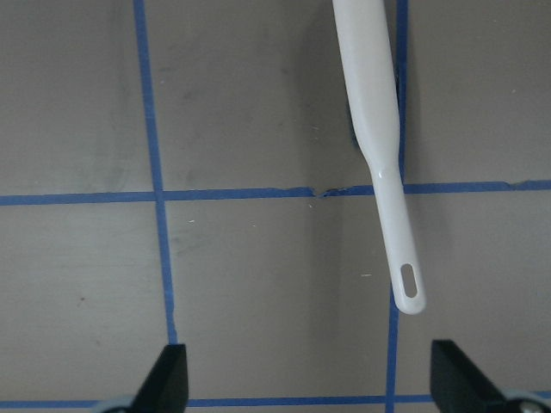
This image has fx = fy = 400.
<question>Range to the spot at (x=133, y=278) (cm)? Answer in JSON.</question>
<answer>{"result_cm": 42.0}</answer>
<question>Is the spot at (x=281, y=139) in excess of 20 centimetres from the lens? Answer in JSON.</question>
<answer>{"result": true}</answer>
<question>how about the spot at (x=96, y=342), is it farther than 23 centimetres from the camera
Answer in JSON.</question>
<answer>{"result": true}</answer>
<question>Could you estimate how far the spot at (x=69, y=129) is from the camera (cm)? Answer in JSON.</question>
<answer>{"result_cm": 38.6}</answer>
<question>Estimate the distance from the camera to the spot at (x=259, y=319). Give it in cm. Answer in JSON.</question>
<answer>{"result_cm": 42.9}</answer>
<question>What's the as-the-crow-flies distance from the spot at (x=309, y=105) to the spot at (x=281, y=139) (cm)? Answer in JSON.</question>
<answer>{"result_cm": 4.2}</answer>
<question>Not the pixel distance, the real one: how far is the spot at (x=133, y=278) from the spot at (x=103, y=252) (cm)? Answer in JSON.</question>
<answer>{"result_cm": 4.0}</answer>
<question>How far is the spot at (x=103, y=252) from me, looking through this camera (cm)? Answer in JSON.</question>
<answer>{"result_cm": 41.4}</answer>
